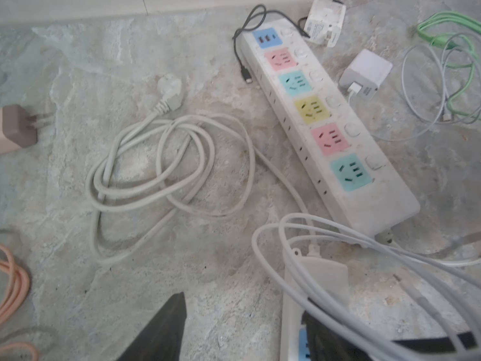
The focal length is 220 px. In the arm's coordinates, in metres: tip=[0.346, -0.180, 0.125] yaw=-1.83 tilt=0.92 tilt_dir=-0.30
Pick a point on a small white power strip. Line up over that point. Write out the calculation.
Small white power strip: pixel (368, 197)
Spot straight below the gripper: (236, 297)
Gap right in the picture ≈ 0.132 m
Gap up in the picture ≈ 0.083 m
Picture right, in the arm's axes = (cos(yaw), sin(yaw)) = (cos(-1.83), sin(-1.83)) = (-0.256, -0.967)
Picture up, in the arm's axes = (-sin(yaw), cos(yaw)) = (0.967, -0.256)
Move = gap right × picture right + gap up × picture up = 0.132 × (-0.256, -0.967) + 0.083 × (0.967, -0.256) = (0.046, -0.149) m
Goal = tip + move = (0.346, -0.180) + (0.046, -0.149) = (0.392, -0.329) m
Distance to move = √(0.046² + (-0.149)²) = 0.156 m
Lined up already (within 0.02 m)? 0.156 ≥ 0.02, so no
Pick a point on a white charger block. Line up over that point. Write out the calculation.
White charger block: pixel (368, 69)
Spot straight below the gripper: (236, 297)
Gap right in the picture ≈ 0.178 m
Gap up in the picture ≈ 0.257 m
Picture right, in the arm's axes = (cos(yaw), sin(yaw)) = (cos(-1.83), sin(-1.83)) = (-0.256, -0.967)
Picture up, in the arm's axes = (-sin(yaw), cos(yaw)) = (0.967, -0.256)
Move = gap right × picture right + gap up × picture up = 0.178 × (-0.256, -0.967) + 0.257 × (0.967, -0.256) = (0.203, -0.238) m
Goal = tip + move = (0.346, -0.180) + (0.203, -0.238) = (0.549, -0.418) m
Distance to move = √(0.203² + (-0.238)²) = 0.313 m
Lined up already (within 0.02 m)? 0.313 ≥ 0.02, so no
